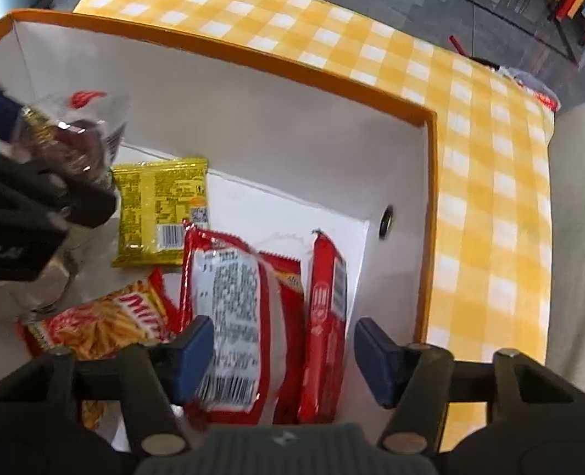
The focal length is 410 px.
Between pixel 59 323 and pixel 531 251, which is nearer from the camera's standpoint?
pixel 59 323

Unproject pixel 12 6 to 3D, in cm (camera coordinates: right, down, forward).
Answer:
(-86.8, -71.3, 90.9)

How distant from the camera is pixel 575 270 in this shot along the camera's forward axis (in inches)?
18.02

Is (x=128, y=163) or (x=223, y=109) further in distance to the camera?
(x=128, y=163)

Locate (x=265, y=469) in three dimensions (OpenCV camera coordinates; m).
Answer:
(-0.004, 0.032, 0.051)

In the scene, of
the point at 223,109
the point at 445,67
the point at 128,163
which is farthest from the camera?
the point at 445,67

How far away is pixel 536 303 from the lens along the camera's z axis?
298 millimetres

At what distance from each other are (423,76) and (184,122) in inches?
11.65

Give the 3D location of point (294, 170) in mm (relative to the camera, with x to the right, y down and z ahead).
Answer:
(1, -45, 272)

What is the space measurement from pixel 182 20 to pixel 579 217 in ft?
1.932

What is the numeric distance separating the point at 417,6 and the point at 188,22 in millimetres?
1464

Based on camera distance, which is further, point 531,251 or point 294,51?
point 294,51

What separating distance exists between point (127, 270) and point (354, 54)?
33.4 centimetres

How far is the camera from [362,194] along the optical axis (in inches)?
10.72

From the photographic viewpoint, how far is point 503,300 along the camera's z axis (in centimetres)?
29.3

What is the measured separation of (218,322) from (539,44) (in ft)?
7.175

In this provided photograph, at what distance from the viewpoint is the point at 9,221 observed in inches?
3.19

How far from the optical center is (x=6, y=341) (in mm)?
205

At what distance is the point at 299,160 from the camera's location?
26.3cm

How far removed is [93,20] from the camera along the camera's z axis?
0.203 metres

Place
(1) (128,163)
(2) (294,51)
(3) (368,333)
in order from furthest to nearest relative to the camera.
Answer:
(2) (294,51)
(1) (128,163)
(3) (368,333)

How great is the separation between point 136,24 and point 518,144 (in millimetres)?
399

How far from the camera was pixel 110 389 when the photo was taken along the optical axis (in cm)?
8.3
